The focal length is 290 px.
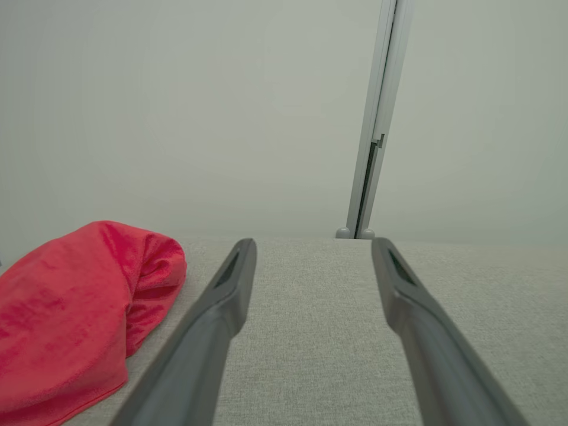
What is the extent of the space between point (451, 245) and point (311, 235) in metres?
0.395

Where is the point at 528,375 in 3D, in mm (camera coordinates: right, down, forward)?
(213, 142, 218)

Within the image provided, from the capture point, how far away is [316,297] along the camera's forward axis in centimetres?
31.2

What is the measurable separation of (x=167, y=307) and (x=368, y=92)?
0.609 m

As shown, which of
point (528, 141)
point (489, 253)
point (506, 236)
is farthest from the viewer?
point (506, 236)

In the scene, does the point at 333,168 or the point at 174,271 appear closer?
the point at 174,271

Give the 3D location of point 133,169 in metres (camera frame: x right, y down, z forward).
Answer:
(-0.353, -0.102, 0.740)

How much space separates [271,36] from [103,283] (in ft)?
1.929

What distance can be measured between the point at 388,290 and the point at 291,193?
682 millimetres

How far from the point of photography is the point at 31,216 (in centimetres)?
79.1

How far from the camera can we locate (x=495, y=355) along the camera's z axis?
9.36 inches

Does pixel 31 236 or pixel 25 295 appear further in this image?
pixel 31 236

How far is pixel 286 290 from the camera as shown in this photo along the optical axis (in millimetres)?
324

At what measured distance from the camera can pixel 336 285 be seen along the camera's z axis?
335 millimetres

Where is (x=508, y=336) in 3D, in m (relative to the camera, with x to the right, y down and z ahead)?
(0.227, 0.125, 0.259)

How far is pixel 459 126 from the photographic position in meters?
0.682

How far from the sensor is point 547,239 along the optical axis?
79.4 cm

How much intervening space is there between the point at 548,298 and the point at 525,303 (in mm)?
44

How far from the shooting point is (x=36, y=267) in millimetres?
256

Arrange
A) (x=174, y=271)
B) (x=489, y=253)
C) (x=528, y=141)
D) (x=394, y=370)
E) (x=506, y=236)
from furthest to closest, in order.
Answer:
1. (x=506, y=236)
2. (x=528, y=141)
3. (x=489, y=253)
4. (x=174, y=271)
5. (x=394, y=370)

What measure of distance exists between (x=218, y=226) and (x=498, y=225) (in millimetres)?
803

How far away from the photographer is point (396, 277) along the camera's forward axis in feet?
0.267

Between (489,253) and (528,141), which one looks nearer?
(489,253)
